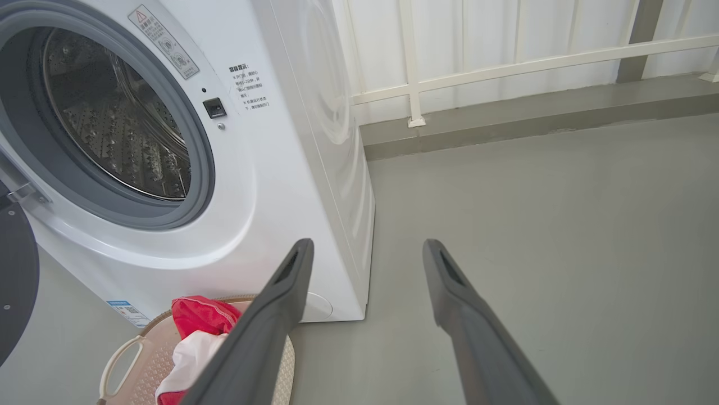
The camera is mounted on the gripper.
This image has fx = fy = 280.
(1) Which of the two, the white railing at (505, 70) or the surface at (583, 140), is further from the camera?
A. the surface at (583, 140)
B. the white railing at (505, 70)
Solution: B
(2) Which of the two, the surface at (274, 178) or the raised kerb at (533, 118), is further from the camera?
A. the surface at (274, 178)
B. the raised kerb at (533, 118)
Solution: B
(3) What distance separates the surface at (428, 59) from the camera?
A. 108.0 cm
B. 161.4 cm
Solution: A
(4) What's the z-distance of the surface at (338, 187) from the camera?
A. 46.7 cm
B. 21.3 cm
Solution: A
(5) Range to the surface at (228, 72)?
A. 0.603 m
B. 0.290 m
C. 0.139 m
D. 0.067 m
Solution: B
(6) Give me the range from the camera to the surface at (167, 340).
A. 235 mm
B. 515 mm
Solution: B
